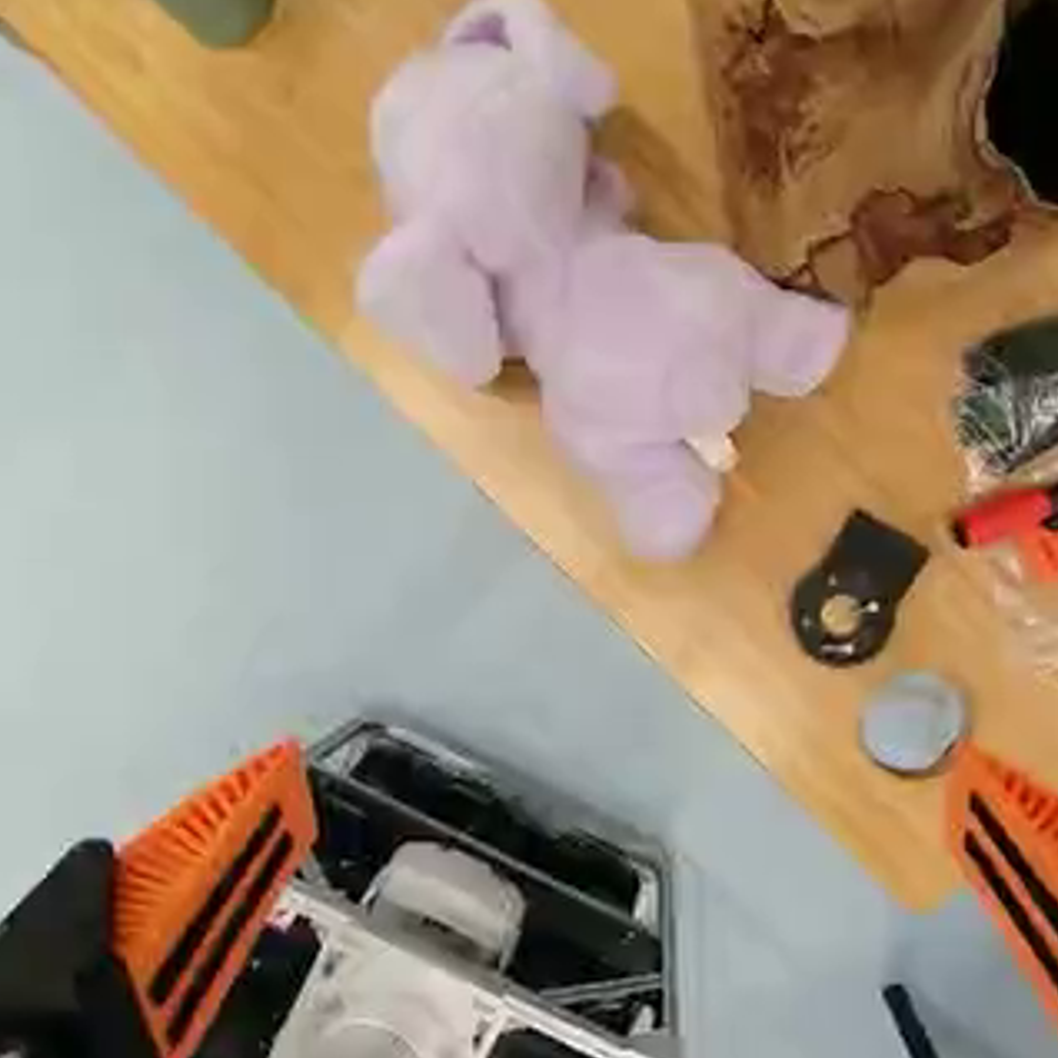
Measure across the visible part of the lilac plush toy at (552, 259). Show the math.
True size: about 25.7 cm
Edges: (386, 86), (727, 441)
Size in pixels = sqrt((727 - 386)^2 + (441 - 86)^2) = 492 px
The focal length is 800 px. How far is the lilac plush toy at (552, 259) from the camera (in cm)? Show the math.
Distance from the camera = focal length * true size / size in pixels = 800 * 25.7 / 492 = 41.8 cm
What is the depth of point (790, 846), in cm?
136.3
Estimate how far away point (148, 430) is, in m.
1.306
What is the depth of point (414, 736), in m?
1.339
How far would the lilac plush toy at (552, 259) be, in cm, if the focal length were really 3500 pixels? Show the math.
Distance from the camera = focal length * true size / size in pixels = 3500 * 25.7 / 492 = 182.8 cm
